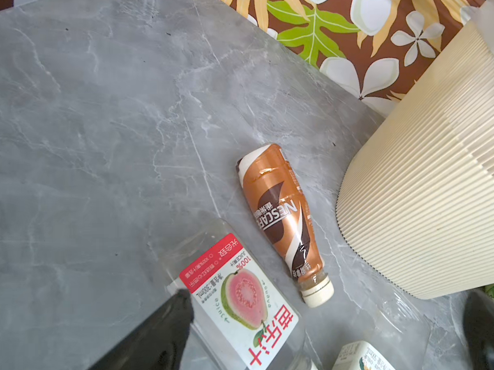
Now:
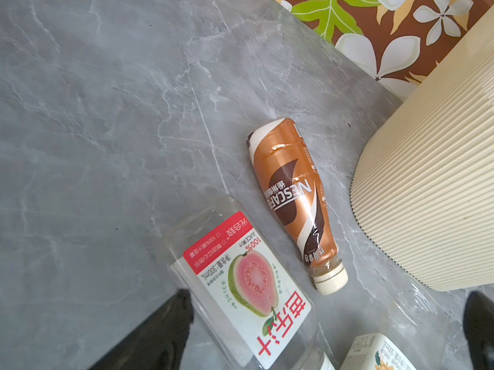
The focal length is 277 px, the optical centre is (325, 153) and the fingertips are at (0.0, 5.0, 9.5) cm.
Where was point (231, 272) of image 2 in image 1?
[224, 290]
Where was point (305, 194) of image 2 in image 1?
[291, 214]
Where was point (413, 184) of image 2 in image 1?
[391, 200]
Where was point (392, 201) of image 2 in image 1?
[373, 216]
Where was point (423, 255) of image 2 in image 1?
[404, 265]
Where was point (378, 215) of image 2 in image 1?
[362, 230]
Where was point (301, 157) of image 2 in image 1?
[287, 179]
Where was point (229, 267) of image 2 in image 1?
[222, 285]
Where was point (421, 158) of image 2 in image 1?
[397, 175]
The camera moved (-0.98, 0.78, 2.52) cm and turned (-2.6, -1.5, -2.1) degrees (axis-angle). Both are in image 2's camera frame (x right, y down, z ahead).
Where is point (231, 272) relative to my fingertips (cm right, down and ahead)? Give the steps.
Same point in image 1: (224, 290)
Lens distortion: small
With the camera's turn undone = (224, 290) rotated by (2.6, 1.5, 2.1) degrees = (230, 270)
Shift in y = 270 − 272 = -2 px, too small to triangulate
Depth ≈ 19.5 cm
Right of the camera ≈ -6.6 cm
Down from the camera ≈ 7.9 cm
Offset = (right, down, depth) − fingertips = (-6.6, 7.9, 19.5) − (0.0, 5.0, 9.5) = (-6.6, 2.9, 10.0) cm
Would the fingertips close on that exact spot? no
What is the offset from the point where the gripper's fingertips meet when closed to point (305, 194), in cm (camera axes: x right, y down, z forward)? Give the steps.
Same point in image 1: (291, 214)
Lens distortion: small
With the camera's turn undone = (291, 214) rotated by (2.6, 1.5, 2.1) degrees = (297, 200)
Shift in x = 297 − 305 = -8 px, too small to triangulate
Depth ≈ 25.7 cm
Right of the camera ≈ -1.9 cm
Down from the camera ≈ 3.6 cm
Offset = (right, down, depth) − fingertips = (-1.9, 3.6, 25.7) − (0.0, 5.0, 9.5) = (-1.9, -1.4, 16.2) cm
Would the fingertips close on that exact spot? no
